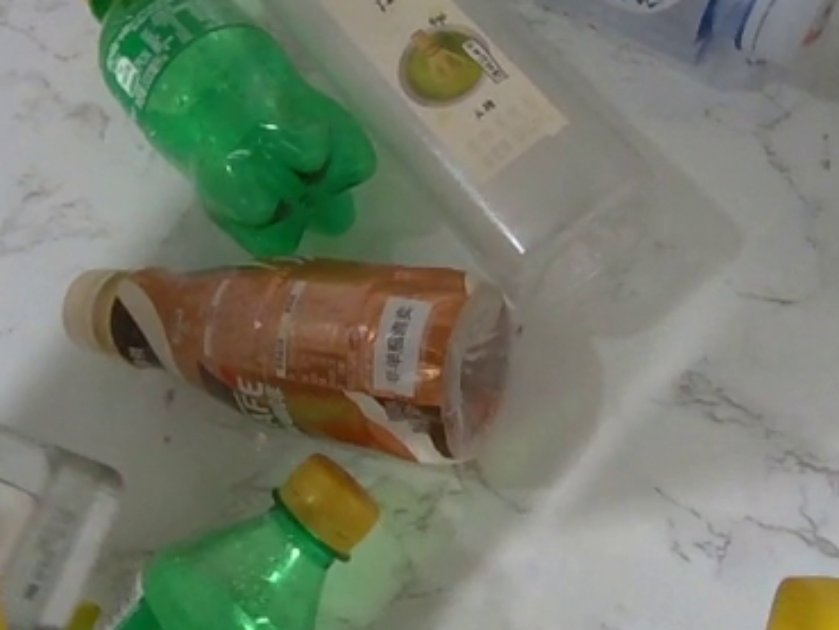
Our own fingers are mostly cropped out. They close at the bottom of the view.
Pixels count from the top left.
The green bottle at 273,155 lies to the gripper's left.
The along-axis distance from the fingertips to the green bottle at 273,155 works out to 8.5 inches.
